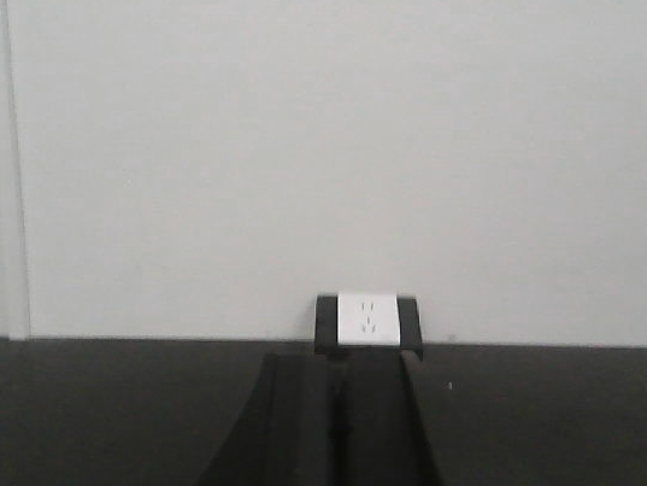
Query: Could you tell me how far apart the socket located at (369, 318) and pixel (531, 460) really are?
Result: 311 millimetres.
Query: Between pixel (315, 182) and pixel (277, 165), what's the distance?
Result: 59 millimetres.
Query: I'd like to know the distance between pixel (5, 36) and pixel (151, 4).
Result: 204 millimetres.
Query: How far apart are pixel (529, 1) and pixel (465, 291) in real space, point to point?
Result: 413 millimetres.
